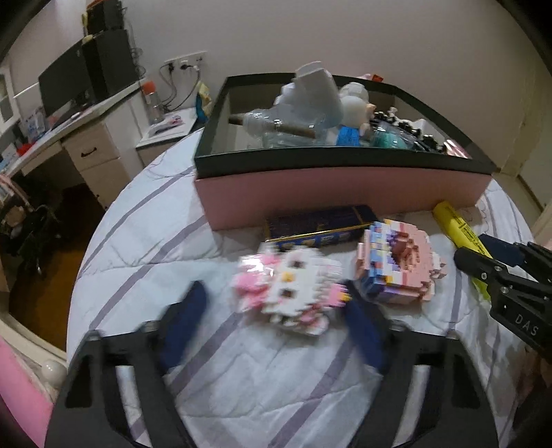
does the camera sit more than 180 cm from the nightstand at 165,134 No.
which one closer to camera, the dark blue flat case at 317,224 or the surface at 350,99? Use a full sentence. Between the dark blue flat case at 317,224 and the surface at 350,99, the one more in the foreground is the dark blue flat case at 317,224.
Depth estimate for the surface at 113,298, please. I need it in cm. Use a full sentence. Seen from the camera, the surface at 113,298 lies at a depth of 10.9 cm.
depth from camera for the surface at 240,360
I need it in cm. Use a full sentence. Judging by eye, the surface at 240,360 is 9.2 cm from the camera.
What's the length of the vector from the dark blue flat case at 317,224 to the nightstand at 165,134 in cm? Use a full sentence. The vector from the dark blue flat case at 317,224 to the nightstand at 165,134 has a length of 101.1 cm.
Checking: how far is the surface at 421,243 from my camera right now in cm? Use a full sentence. The picture puts the surface at 421,243 at a depth of 10.7 cm.
What's the straight distance from the surface at 382,209 over to the surface at 352,312 in cm? Use a full sentence. The direct distance between the surface at 382,209 and the surface at 352,312 works out to 8.8 cm.
Looking at this photo, what's the depth of the surface at 266,302 in cm? Use a full sentence. The camera is separated from the surface at 266,302 by 9.9 cm.
